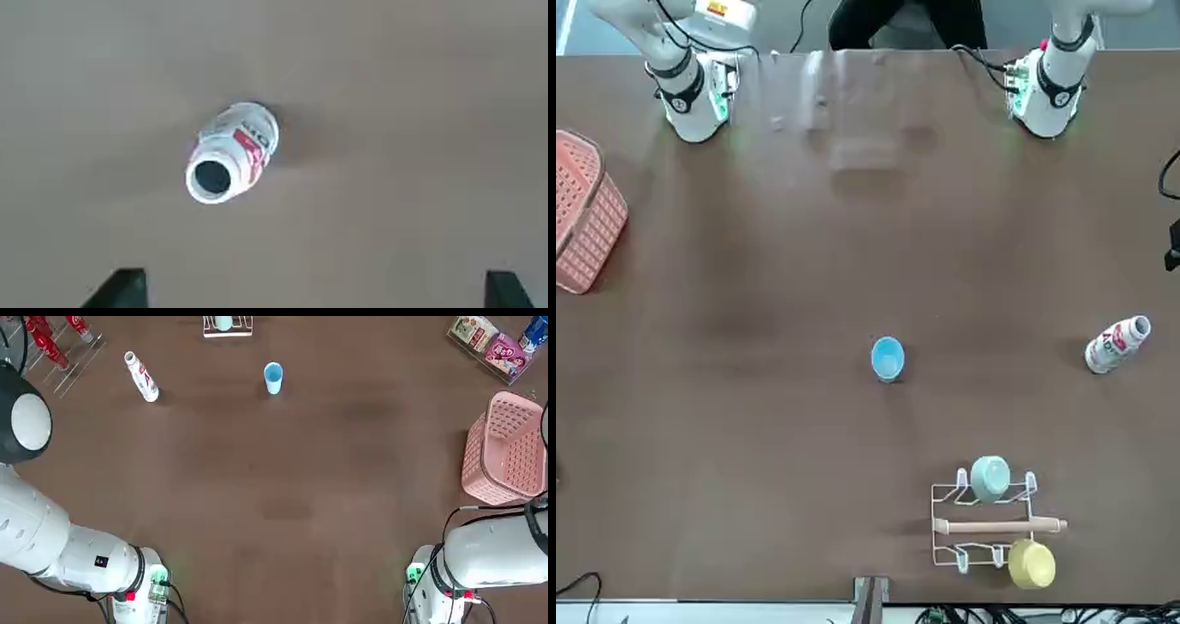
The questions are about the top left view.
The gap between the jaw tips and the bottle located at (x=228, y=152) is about 291 mm.
